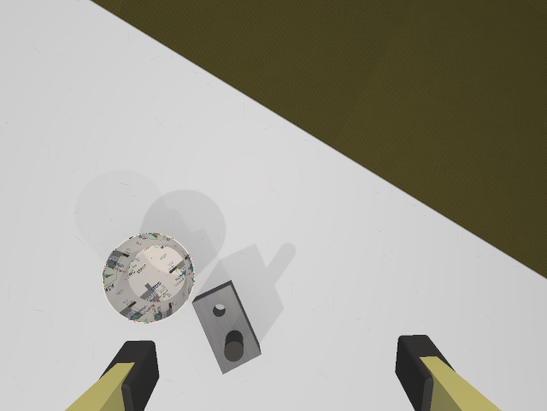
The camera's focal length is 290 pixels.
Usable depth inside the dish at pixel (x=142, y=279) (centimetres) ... 2.9 cm
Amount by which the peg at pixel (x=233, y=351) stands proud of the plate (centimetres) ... 3.1 cm
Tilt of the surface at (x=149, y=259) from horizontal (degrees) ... 0°
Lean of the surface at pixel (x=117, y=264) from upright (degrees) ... 24°
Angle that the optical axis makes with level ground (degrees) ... 81°
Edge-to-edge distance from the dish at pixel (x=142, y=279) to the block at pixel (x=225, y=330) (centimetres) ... 0.5 cm
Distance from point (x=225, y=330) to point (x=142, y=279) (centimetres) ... 10.5 cm
